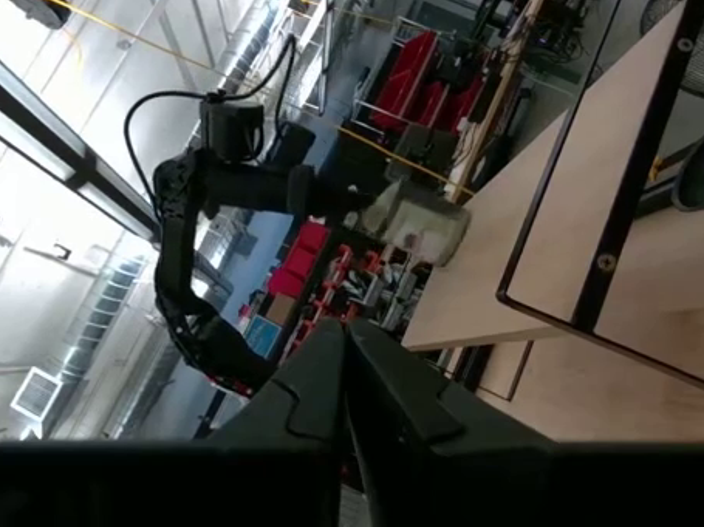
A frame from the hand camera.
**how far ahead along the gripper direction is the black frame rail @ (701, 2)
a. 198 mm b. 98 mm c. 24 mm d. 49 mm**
a

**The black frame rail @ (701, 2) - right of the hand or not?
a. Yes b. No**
a

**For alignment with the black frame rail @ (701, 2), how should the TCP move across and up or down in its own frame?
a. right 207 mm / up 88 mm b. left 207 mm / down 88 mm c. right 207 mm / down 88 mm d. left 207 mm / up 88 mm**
a

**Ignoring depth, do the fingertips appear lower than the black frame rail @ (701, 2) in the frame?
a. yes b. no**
a

